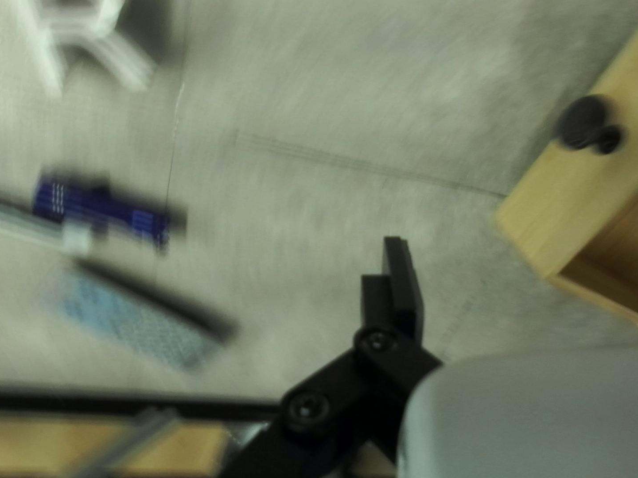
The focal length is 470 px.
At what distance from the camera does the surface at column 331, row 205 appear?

15.3 inches

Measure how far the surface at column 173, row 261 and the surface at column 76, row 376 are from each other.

6.7 inches

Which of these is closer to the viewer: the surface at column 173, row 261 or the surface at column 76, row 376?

The surface at column 173, row 261

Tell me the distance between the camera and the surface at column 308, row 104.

13.3 inches

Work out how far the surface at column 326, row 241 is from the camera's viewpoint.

16.1 inches

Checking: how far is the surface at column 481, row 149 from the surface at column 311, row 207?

5.7 inches

